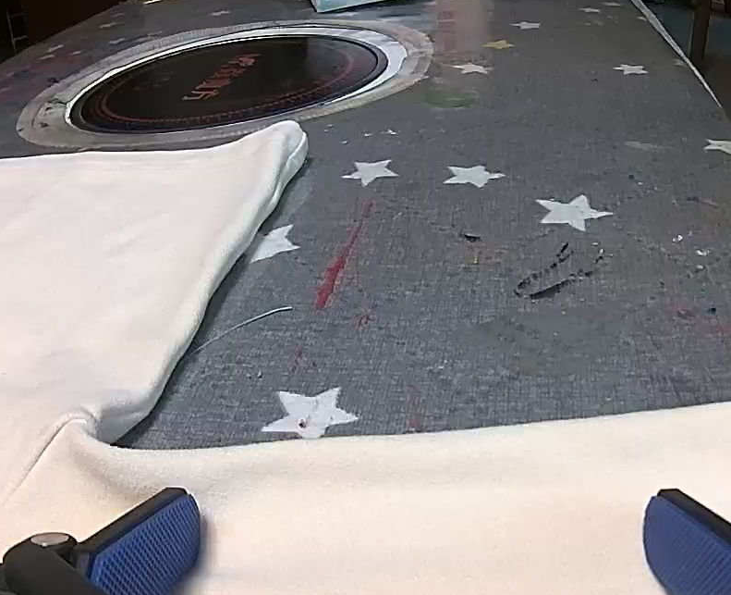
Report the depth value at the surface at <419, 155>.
0.330 m
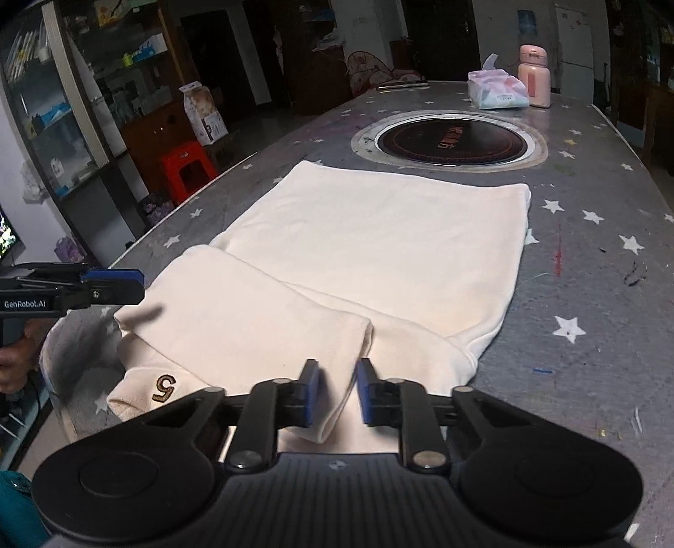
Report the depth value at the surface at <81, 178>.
1.199 m
